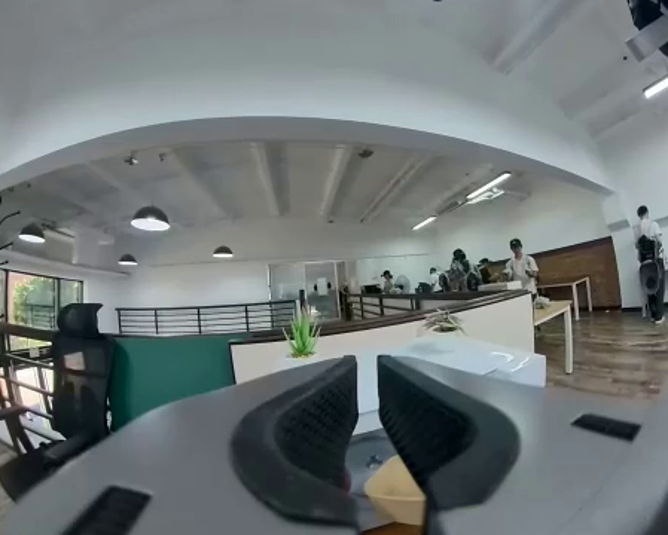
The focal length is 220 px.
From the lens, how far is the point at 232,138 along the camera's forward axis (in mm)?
1224

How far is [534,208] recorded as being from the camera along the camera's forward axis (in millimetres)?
3572

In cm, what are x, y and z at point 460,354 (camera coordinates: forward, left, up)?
(38.3, -24.1, -17.5)

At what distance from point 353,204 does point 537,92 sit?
4505 millimetres

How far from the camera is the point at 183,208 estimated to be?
4.919 m

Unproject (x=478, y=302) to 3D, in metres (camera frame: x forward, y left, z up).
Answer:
(1.142, -0.830, -0.217)

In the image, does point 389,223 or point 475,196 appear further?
point 389,223

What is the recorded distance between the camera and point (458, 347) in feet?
1.380

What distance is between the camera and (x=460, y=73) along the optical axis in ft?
4.570

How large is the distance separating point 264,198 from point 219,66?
412.4 cm

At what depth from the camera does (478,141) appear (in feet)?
4.260

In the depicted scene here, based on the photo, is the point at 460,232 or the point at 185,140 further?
the point at 460,232

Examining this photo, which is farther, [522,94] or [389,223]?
[389,223]

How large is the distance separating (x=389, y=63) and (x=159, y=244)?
659.4 cm

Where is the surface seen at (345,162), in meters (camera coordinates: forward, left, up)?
(3.733, -0.183, 1.865)

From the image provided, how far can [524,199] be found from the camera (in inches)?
148.38

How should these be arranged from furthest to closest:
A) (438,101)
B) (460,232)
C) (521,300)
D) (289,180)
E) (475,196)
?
(460,232), (289,180), (475,196), (438,101), (521,300)

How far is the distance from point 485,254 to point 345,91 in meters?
5.355

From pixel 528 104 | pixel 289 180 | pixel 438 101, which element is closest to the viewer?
pixel 438 101

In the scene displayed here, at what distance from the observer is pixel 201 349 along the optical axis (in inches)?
34.54

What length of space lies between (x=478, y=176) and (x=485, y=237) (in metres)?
1.680

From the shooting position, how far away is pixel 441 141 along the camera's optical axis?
1308mm

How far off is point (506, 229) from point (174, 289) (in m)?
8.558
